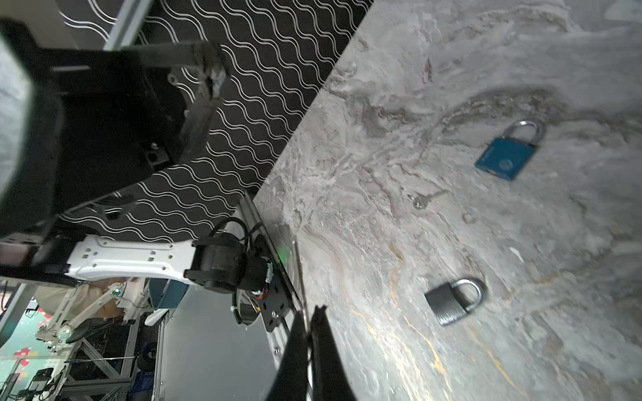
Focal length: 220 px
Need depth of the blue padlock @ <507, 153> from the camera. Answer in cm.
Around 23.3 cm
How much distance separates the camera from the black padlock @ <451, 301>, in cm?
Around 22.3 cm
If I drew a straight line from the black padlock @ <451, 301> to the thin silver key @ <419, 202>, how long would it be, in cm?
Around 11.5 cm
